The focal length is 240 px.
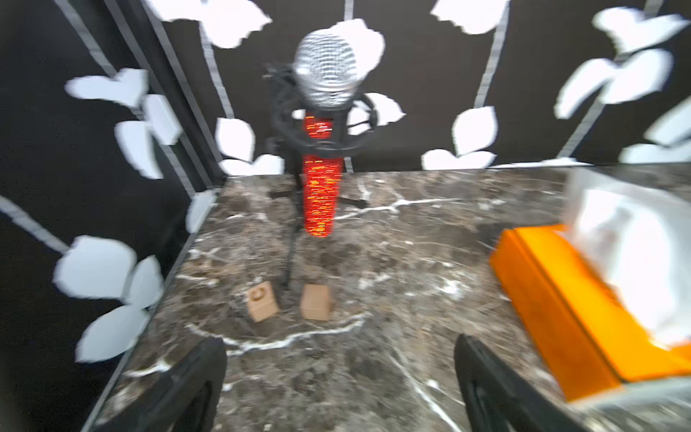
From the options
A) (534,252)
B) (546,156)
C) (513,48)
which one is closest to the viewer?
(534,252)

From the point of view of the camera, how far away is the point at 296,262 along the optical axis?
364 millimetres

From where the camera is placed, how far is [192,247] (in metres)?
0.397

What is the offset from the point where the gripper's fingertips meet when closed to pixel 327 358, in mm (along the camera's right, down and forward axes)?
(-13, 108, 180)

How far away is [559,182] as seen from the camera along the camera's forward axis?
0.446 metres

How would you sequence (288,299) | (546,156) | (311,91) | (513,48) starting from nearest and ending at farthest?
(311,91) < (288,299) < (513,48) < (546,156)

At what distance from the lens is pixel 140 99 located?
14.51 inches

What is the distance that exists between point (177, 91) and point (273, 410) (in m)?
0.475

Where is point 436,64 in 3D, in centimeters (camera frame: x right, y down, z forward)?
(15.8, -22.1, 39.4)

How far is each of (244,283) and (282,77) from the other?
257 millimetres

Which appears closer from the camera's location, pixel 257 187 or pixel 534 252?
pixel 534 252

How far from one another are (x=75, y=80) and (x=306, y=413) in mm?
433

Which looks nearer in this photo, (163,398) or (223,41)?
(163,398)

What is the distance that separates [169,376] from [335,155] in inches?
6.47

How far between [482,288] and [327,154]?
27.1 cm

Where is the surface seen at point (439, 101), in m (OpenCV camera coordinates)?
(0.180, -0.181, 0.434)

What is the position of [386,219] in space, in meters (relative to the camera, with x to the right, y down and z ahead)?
(0.080, 0.016, 0.410)

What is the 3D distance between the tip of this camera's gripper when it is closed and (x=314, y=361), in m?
0.212

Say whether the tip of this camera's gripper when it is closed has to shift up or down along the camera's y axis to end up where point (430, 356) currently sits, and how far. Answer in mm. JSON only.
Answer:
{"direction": "down", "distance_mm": 103}

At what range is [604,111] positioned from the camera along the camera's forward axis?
1.422 ft

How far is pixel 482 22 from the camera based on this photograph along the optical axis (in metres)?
0.356

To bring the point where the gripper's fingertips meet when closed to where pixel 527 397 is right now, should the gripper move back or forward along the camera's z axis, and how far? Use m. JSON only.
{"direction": "back", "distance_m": 0.031}

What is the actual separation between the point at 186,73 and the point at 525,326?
1.970 feet

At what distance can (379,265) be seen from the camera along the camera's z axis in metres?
0.352

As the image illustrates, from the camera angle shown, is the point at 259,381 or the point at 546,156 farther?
the point at 546,156

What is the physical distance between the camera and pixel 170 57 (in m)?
0.395

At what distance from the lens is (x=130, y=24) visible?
0.340m
